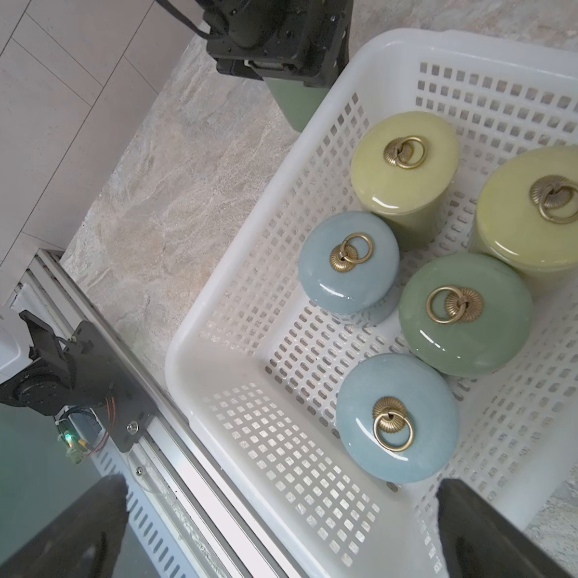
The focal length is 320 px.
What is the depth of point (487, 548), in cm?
7.3
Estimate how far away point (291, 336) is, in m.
0.37
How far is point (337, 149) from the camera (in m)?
0.30
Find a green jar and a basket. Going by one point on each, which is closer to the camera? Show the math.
Green jar: pixel (465, 302), depth ~ 21.1 cm
Basket: pixel (260, 360), depth ~ 38.0 cm
Comparison: 21.1 < 38.0
Answer: green jar
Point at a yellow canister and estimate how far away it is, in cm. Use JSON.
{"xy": [555, 199], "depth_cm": 20.1}
